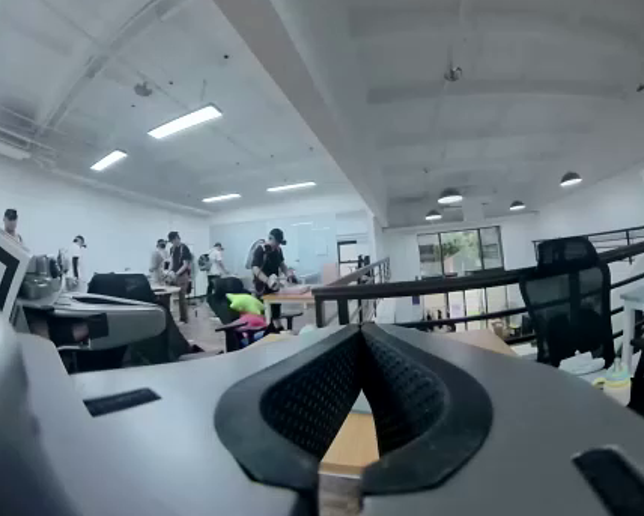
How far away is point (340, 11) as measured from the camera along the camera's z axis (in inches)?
57.97

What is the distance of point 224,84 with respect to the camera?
105.29 inches

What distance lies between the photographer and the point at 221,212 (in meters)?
6.87

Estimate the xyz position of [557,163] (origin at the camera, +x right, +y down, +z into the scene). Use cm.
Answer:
(639.7, -234.5, 382.2)

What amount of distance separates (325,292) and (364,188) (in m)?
2.38

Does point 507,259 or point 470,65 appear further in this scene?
point 507,259

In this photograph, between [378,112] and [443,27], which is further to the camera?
[378,112]

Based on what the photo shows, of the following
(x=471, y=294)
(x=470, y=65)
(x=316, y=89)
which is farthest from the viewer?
(x=471, y=294)

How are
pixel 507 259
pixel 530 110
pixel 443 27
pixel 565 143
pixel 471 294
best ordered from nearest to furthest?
1. pixel 443 27
2. pixel 530 110
3. pixel 565 143
4. pixel 507 259
5. pixel 471 294

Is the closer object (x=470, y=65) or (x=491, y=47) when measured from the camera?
(x=491, y=47)

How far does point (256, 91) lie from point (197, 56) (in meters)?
0.99

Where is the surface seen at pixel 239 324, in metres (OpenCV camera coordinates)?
(-0.632, 0.514, 1.779)

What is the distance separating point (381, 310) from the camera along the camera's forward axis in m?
3.96

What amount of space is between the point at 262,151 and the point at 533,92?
5.58 meters

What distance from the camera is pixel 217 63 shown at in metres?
2.24

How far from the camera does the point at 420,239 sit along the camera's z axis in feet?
22.43

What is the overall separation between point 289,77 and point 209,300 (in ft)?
5.97

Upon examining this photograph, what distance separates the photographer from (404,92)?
2.70 metres

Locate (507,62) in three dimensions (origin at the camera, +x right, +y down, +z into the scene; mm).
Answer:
(2407, -2554, 1675)

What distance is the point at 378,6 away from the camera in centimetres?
136.1

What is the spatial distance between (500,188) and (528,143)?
2.73m

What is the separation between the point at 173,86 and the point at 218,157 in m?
2.47

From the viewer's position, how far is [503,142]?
3.65 m
